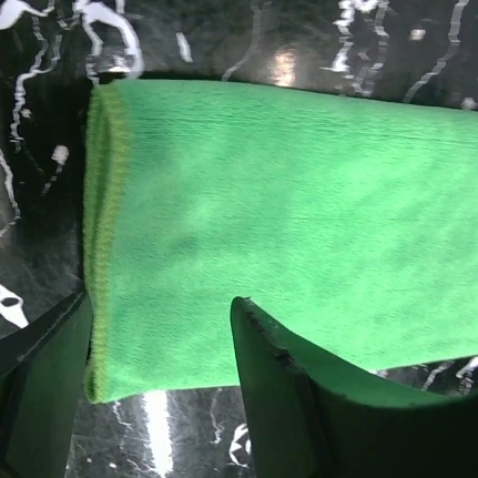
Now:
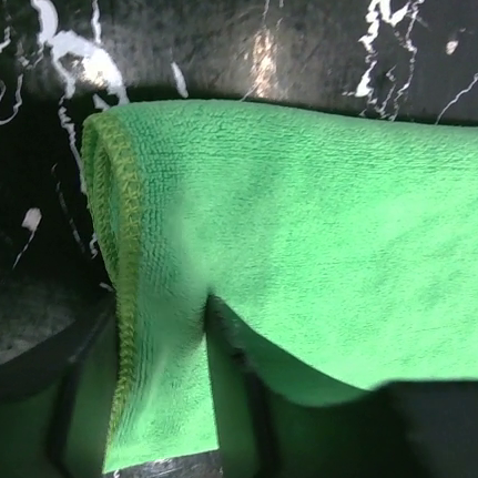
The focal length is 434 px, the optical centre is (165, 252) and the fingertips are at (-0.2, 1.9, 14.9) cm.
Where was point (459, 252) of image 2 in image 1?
[422, 218]
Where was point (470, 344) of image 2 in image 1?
[441, 309]
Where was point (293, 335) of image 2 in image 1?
[272, 282]
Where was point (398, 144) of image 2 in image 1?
[354, 114]
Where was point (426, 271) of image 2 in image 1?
[392, 233]
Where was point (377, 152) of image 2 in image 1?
[335, 120]
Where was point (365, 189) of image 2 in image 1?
[325, 151]
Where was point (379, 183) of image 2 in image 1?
[338, 147]
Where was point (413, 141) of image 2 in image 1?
[367, 113]
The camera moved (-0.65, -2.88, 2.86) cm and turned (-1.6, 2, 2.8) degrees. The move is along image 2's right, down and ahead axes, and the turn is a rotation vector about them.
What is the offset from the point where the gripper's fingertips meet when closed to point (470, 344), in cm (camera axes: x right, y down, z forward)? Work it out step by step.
Same point in image 1: (441, 309)
Lens distortion: small
Corrected for the turn = (441, 309) rotated by (1.6, -2, -2.8) degrees = (422, 283)
Disparity in y = 283 - 344 = -61 px
Pixels from centre = 283 - 252 = 31 px
Depth = (focal length * move down - pixels from centre * move ahead) / disparity = (434 * (-2.88) - 31 * 2.86) / (-61) = (-1249.92 - 88.66) / (-61) = -1338.58 / (-61) = 21.9 cm
Right of the camera: about 15.6 cm
Down from the camera: about 4.7 cm
From the fingertips = (right, down, depth) - fingertips = (15.6, 4.7, 21.9) - (-0.2, 1.9, 14.9) = (15.8, 2.8, 7.0) cm
Between the fingers? no
